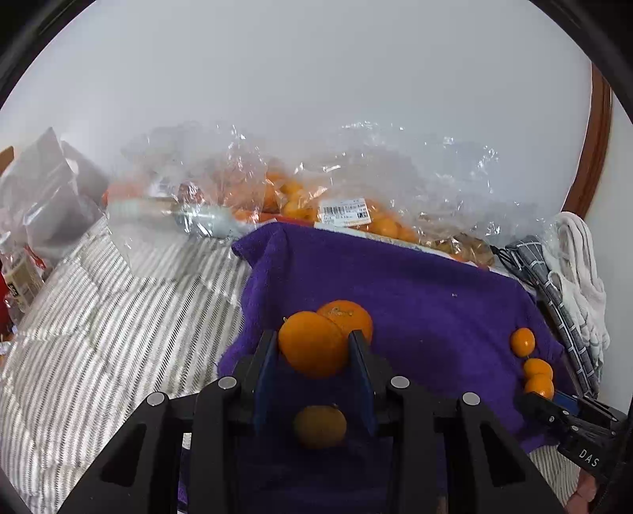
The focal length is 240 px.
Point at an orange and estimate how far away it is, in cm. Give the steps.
Position in the image: (313, 345)
Edges: (292, 314), (333, 374)
Span in pixels = √((333 − 292)² + (374 − 314)²) = 73 px
Actual span ≈ 3.6 cm
Distance = focal length × actual span ÷ span in pixels = 240 × 3.6 ÷ 73 = 11.8 cm
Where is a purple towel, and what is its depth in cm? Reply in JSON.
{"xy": [445, 318], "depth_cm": 21.3}
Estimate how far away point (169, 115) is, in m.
0.260
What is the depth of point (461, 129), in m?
0.283
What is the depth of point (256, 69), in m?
0.235
